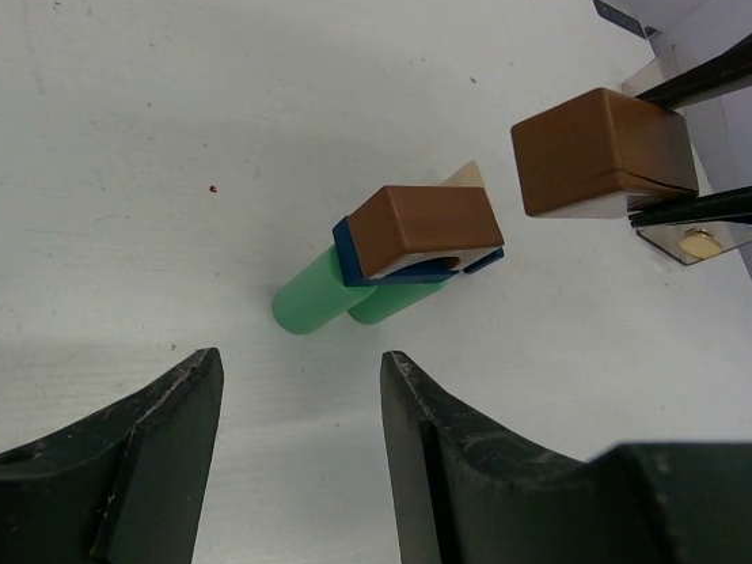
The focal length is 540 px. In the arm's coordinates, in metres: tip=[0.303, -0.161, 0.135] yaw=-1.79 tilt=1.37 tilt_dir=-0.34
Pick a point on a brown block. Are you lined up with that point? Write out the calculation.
Brown block: pixel (426, 223)
Where the gripper would land if it went straight down: (177, 437)
Error right in the image ≈ 0.060 m
Error up in the image ≈ 0.072 m
Image right, in the arm's axes = (cos(yaw), sin(yaw)) = (cos(-1.79), sin(-1.79)) = (-0.217, -0.976)
Image up, in the arm's axes = (-sin(yaw), cos(yaw)) = (0.976, -0.217)
Move = error right × image right + error up × image up = 0.060 × (-0.217, -0.976) + 0.072 × (0.976, -0.217) = (0.057, -0.074) m
Goal = tip + move = (0.303, -0.161) + (0.057, -0.074) = (0.360, -0.235) m
Length of the move = √(0.057² + (-0.074)²) = 0.093 m
Lined up (within 0.02 m)? 0.093 ≥ 0.02, so no
